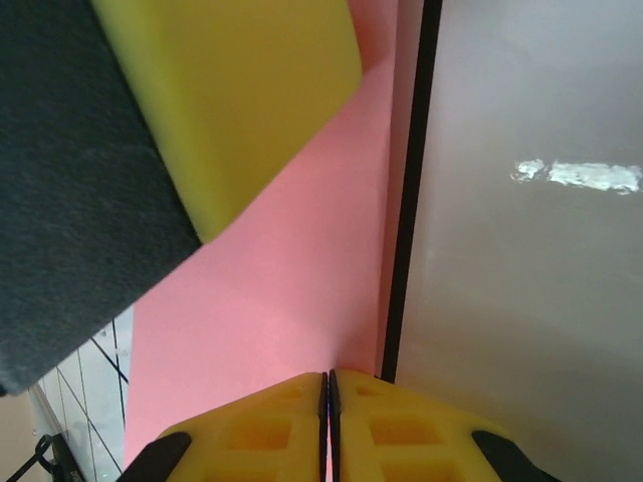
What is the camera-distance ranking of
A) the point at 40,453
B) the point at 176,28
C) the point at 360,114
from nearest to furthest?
the point at 176,28 < the point at 360,114 < the point at 40,453

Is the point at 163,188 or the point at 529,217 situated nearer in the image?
the point at 163,188

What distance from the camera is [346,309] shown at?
0.10m

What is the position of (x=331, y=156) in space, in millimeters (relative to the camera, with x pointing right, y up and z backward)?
(2, 21, -91)

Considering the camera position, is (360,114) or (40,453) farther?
(40,453)

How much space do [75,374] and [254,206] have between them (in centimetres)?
34.6

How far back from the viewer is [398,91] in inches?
3.18

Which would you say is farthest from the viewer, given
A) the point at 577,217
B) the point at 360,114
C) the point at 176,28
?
the point at 360,114

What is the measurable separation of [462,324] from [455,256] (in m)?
0.01

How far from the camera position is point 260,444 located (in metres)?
0.07

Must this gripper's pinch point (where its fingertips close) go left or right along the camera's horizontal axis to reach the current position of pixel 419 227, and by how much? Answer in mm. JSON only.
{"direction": "right", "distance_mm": 18}

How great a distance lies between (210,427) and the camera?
0.07 m

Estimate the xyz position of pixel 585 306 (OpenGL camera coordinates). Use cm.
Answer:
(4.3, -1.0, -6.4)

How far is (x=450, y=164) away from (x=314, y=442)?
5.5 centimetres

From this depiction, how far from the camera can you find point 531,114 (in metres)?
0.06

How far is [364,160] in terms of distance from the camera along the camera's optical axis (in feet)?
0.28

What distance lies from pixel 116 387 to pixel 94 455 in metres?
0.15

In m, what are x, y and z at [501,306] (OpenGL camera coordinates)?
(0.034, -0.011, -0.073)

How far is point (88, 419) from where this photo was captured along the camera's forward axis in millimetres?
353

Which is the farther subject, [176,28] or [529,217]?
[529,217]

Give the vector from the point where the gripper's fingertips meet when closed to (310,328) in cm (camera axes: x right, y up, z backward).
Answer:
(-0.5, 1.3, -1.0)

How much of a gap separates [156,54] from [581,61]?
0.194 feet

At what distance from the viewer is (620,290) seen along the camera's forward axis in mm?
60

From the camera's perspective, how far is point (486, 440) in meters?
0.06

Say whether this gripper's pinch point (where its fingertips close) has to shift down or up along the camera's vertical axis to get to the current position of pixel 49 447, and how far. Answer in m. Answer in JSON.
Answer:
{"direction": "down", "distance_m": 0.209}

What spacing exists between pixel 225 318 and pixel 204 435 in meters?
0.07

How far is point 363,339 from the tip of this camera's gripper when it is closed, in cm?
1.4
